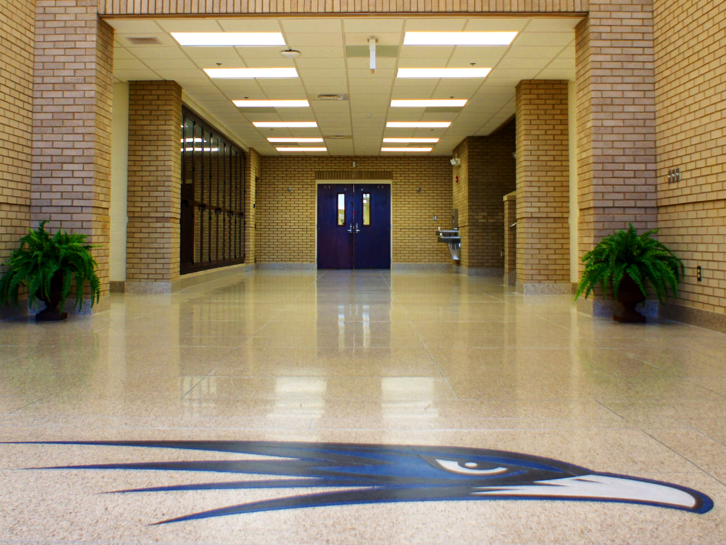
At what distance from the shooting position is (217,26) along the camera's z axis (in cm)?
707

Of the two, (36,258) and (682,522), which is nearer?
(682,522)

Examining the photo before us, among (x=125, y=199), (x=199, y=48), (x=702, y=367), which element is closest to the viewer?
(x=702, y=367)

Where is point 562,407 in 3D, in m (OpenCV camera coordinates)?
(0.87, 0.59, 2.82)

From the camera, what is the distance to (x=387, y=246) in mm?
18654

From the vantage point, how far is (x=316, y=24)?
7.05 m

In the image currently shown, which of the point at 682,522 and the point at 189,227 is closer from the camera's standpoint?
the point at 682,522

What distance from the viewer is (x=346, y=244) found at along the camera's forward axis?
18744 mm

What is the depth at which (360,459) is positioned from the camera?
2.11 metres

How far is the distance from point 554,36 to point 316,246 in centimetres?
1187

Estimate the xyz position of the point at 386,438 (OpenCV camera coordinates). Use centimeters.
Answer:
(8, 60, 233)

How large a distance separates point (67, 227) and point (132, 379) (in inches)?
141

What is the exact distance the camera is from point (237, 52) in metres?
8.06

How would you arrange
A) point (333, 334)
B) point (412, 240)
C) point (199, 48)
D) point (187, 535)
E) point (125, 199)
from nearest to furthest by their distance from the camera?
point (187, 535) < point (333, 334) < point (199, 48) < point (125, 199) < point (412, 240)

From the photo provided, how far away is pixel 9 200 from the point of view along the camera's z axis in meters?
5.87

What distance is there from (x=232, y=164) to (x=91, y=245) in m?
8.70

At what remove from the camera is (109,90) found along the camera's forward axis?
681 centimetres

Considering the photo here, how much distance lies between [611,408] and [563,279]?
22.8ft

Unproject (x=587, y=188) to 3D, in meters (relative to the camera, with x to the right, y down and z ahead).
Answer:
(2.28, -0.85, 6.58)

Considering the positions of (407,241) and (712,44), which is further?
(407,241)

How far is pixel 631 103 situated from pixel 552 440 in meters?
5.09

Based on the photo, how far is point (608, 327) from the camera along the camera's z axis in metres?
5.62

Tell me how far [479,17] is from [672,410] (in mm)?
5084
